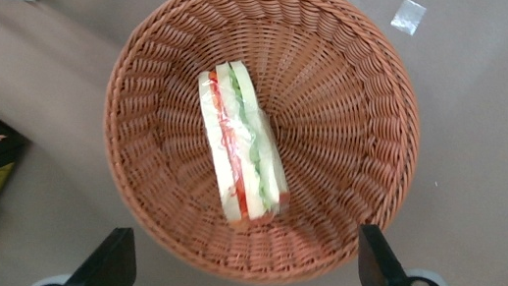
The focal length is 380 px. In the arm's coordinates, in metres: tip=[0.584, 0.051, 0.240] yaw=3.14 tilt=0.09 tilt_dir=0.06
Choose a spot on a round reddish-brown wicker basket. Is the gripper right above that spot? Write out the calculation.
Round reddish-brown wicker basket: at (348, 96)
Where the gripper would land: (279, 105)
Error right in the picture ≈ 0.070 m
Error up in the picture ≈ 0.008 m
Picture right, in the arm's axes = (cos(yaw), sin(yaw)) = (cos(3.14), sin(3.14)) = (-1.000, 0.002)
Picture up, in the arm's axes = (-sin(yaw), cos(yaw)) = (-0.002, -1.000)
Move = error right × picture right + error up × picture up = 0.070 × (-1.000, 0.002) + 0.008 × (-0.002, -1.000) = (-0.070, -0.008) m
New position = tip + move = (0.584, 0.051) + (-0.070, -0.008) = (0.514, 0.043) m
Length of the move = √((-0.070)² + (-0.008)²) = 0.070 m
Lined up (within 0.02 m)? 0.070 ≥ 0.02, so no
